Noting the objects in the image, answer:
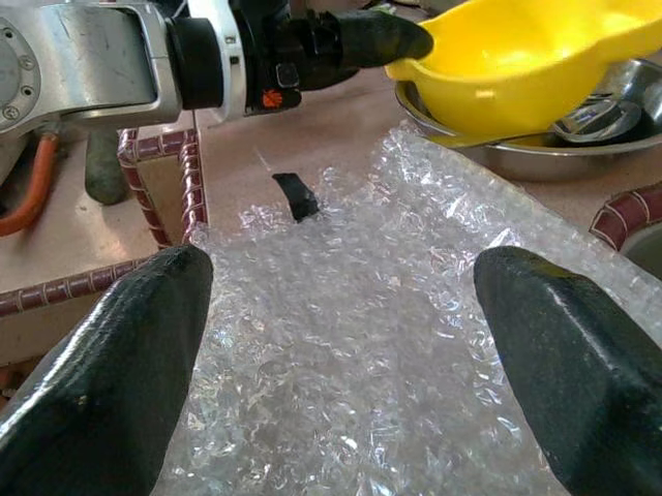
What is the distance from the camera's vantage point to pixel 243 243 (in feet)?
0.61

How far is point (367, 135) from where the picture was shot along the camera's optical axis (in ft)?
0.93

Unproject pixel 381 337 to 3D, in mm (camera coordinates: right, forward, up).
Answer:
(16, 124, -29)

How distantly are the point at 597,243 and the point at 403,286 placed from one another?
60mm

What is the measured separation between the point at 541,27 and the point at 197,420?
0.28m

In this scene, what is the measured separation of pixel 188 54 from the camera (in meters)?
0.22

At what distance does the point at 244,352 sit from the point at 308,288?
31 millimetres

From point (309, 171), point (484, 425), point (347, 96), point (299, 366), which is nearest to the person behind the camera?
point (484, 425)

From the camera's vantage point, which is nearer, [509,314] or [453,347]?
[509,314]

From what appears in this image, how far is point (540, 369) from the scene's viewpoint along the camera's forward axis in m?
0.07

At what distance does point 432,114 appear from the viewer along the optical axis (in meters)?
0.24

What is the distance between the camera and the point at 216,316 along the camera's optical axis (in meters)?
0.15

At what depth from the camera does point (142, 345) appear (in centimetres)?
6.4

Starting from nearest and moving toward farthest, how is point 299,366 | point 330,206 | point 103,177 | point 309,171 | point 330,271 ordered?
point 299,366 → point 330,271 → point 330,206 → point 309,171 → point 103,177

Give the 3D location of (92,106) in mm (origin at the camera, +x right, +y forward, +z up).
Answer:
(-115, 201, 65)

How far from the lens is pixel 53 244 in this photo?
0.42m

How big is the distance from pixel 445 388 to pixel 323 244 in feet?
0.25

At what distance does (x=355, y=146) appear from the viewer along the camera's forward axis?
0.903 feet

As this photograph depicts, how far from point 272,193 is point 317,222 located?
6.5 cm

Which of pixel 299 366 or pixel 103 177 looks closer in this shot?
pixel 299 366

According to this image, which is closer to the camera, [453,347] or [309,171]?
[453,347]

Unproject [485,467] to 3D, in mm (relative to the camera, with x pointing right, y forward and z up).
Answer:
(35, 93, -51)

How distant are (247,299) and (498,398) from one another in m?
0.09
